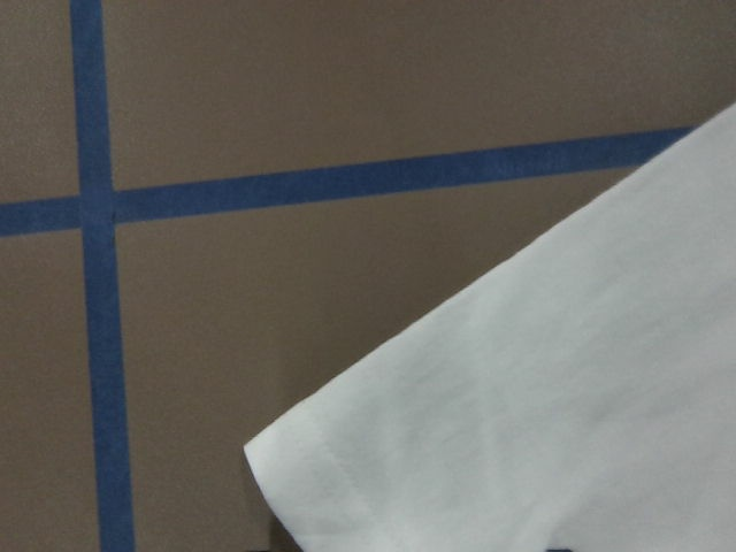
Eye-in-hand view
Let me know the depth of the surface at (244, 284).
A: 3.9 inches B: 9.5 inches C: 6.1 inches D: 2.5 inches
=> C
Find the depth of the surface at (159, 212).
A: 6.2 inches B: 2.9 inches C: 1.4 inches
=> A
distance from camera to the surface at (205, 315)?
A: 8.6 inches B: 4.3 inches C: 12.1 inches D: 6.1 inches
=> D
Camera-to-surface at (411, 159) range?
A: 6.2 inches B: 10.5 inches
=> A
